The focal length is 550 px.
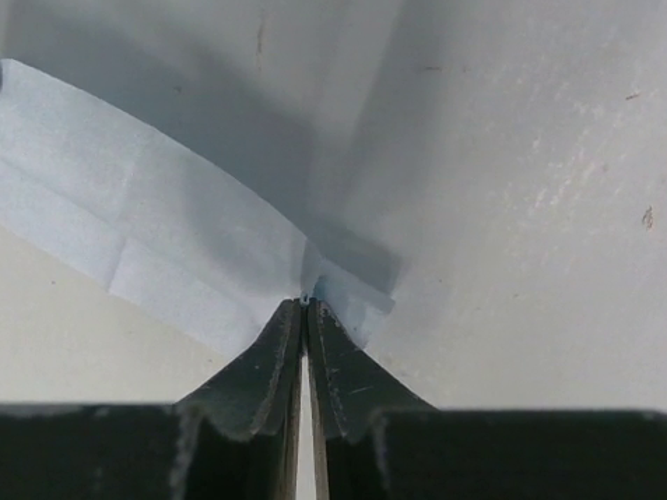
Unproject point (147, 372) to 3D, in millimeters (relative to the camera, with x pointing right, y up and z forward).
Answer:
(-72, -47, 207)

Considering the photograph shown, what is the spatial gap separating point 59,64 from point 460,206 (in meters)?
0.12

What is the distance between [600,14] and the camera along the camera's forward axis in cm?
12.8

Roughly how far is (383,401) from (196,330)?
0.12 metres

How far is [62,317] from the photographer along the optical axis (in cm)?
20.2

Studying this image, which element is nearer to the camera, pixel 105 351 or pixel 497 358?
pixel 497 358

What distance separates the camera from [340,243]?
0.17m

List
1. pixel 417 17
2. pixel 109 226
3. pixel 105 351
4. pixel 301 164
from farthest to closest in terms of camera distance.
pixel 105 351, pixel 109 226, pixel 301 164, pixel 417 17

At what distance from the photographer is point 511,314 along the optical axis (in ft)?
0.55

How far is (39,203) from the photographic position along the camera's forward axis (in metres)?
0.18

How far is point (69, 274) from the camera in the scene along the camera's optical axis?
0.630ft

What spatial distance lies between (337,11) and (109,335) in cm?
14.1

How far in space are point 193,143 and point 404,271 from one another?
74 millimetres

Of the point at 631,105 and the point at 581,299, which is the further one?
the point at 581,299

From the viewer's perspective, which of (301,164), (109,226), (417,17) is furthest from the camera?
(109,226)

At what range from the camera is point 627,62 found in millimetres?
132

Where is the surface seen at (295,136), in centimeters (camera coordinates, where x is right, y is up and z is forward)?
(-1.1, 3.2, 15.4)

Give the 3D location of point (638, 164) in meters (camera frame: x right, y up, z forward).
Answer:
(0.077, 0.022, 0.142)

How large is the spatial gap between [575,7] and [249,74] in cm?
8.2

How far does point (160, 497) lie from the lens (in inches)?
1.20

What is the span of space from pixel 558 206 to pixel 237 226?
9.1 centimetres

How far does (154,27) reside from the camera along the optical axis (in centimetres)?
14.7

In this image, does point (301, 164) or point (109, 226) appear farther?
point (109, 226)
